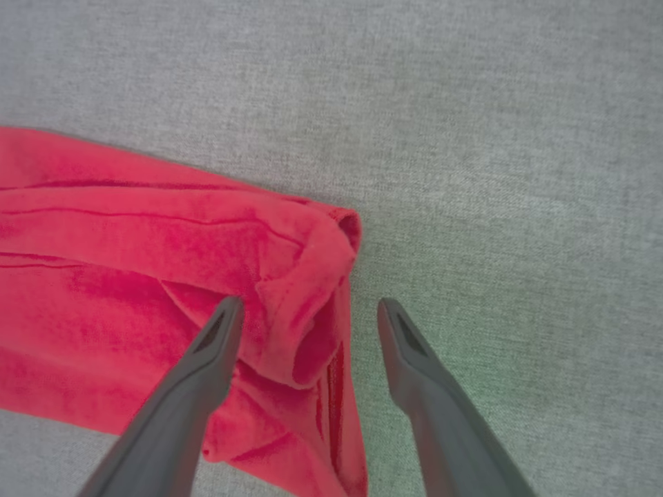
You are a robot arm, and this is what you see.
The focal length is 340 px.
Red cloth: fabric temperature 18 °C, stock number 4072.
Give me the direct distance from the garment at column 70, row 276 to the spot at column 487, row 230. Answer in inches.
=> Approx. 6.3 inches
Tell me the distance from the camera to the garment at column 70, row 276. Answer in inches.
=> Approx. 4.9 inches
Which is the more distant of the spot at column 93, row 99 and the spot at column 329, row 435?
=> The spot at column 93, row 99
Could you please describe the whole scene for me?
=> A piece of bright red cloth lies on a plain grey, fabric-like surface, reaching in from the left side of the view. Two dark gripper fingers extend up from the bottom edge, with part of the cloth near and between them. The rest of the surface is empty.
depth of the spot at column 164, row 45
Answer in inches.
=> Approx. 5.9 inches
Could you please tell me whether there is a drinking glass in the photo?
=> No, there is no drinking glass in the photo.
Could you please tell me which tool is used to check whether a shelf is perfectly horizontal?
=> A spirit level.
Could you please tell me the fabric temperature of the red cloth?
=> The fabric temperature of the red cloth is 18 °C.
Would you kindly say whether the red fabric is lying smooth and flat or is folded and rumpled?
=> The red fabric is folded and rumpled.
